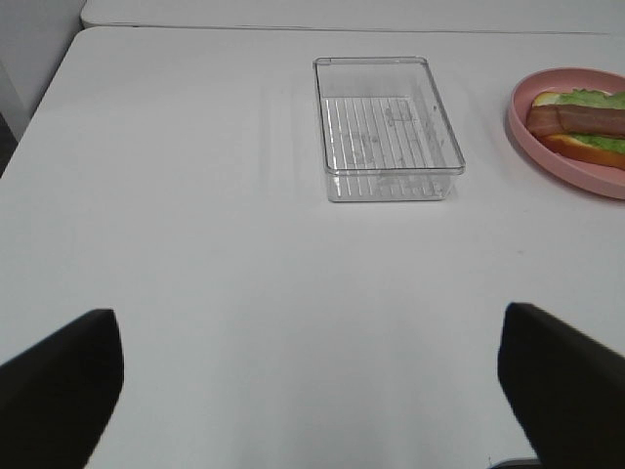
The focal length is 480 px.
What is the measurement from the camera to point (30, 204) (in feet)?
1.534

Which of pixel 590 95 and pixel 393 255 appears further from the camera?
pixel 590 95

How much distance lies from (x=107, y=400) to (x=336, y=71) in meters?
0.517

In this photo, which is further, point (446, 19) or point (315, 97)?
point (446, 19)

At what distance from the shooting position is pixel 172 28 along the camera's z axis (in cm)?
68.7

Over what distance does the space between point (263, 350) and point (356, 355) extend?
74mm

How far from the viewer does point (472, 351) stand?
1.268 feet

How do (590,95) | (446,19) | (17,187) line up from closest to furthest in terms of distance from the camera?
1. (17,187)
2. (590,95)
3. (446,19)

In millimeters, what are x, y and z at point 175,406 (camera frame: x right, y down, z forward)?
(-97, 140, 350)

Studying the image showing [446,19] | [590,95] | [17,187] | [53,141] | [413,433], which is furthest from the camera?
[446,19]

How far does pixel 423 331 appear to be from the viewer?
396mm

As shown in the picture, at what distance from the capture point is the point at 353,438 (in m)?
0.340

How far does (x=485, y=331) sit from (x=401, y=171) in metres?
0.157

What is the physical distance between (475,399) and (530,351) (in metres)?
0.287

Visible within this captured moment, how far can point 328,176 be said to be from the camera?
460mm

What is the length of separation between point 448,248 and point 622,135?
244 mm

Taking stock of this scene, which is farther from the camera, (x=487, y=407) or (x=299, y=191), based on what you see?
(x=299, y=191)

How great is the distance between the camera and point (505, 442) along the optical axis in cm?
34.3

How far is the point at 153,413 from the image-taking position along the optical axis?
346mm

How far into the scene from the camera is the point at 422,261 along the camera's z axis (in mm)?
443

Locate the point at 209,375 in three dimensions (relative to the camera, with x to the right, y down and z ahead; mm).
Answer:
(-76, 123, 365)

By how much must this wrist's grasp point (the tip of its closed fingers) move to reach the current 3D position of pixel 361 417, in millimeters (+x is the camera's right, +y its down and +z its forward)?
(37, 116, 229)

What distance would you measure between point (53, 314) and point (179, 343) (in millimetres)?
107

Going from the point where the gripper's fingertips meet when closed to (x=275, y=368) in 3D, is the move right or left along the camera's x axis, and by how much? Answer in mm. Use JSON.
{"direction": "left", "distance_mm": 26}

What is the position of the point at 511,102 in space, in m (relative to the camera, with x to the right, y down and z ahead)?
(0.229, -0.126, 0.555)

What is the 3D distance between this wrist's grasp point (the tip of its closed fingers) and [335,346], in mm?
275

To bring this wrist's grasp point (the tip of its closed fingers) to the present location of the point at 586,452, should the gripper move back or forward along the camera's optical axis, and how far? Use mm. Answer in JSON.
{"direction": "back", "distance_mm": 32}
